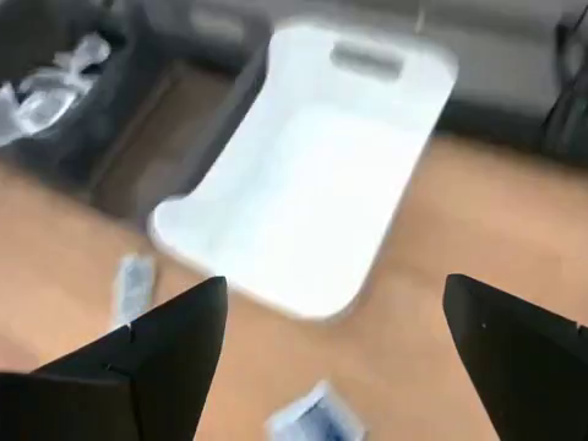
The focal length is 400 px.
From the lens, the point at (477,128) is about 31.4 centimetres away.
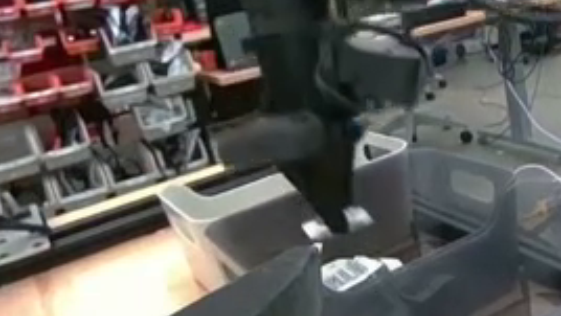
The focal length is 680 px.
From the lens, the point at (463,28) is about 232.7 centimetres away.
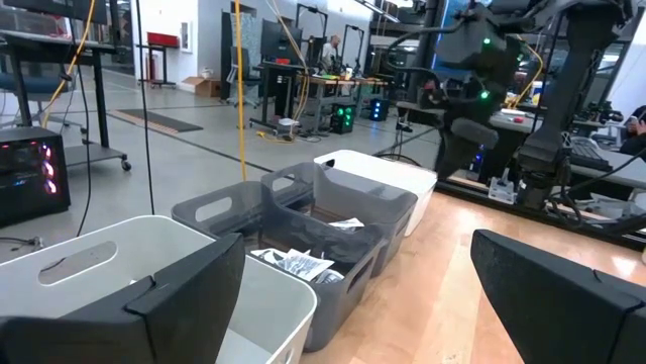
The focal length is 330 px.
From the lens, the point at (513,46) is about 41.8 centimetres away.
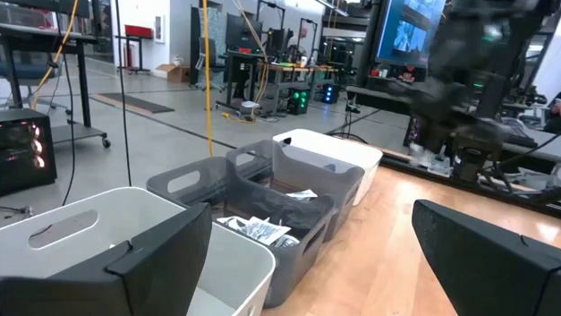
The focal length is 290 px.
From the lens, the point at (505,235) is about 7.2 centimetres away.
